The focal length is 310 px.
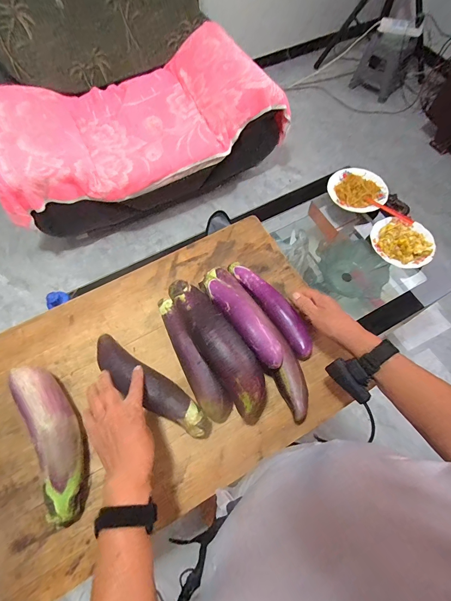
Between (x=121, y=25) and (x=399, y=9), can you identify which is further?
(x=399, y=9)

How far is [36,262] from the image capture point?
158.6cm

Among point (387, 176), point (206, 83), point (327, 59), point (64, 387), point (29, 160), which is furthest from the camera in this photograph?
point (327, 59)

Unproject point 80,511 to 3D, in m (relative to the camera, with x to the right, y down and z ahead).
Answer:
(-0.219, 0.320, 0.470)

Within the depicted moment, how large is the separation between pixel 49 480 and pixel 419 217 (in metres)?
1.933

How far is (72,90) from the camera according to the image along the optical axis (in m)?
1.423

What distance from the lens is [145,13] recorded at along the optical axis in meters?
1.356

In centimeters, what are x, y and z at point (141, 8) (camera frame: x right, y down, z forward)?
(-36.4, -126.1, 134.1)

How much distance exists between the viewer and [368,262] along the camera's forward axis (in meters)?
1.152

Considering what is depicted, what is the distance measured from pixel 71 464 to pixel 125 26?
1.705 metres

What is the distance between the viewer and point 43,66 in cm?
133.4

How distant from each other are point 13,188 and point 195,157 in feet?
2.307

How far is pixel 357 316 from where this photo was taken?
3.688ft

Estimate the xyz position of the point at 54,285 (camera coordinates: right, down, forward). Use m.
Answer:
(-0.832, -0.073, 1.511)

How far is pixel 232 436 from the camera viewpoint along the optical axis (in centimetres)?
51.4

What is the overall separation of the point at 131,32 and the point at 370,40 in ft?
4.743

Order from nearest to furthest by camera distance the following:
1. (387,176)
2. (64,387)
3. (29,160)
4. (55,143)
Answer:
(64,387), (29,160), (55,143), (387,176)

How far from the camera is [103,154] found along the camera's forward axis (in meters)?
1.293

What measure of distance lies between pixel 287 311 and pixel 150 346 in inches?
10.21

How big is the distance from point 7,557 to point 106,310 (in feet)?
1.309

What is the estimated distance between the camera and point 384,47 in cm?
173.2

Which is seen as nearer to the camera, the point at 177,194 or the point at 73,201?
the point at 73,201

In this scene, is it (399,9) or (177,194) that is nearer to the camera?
(177,194)
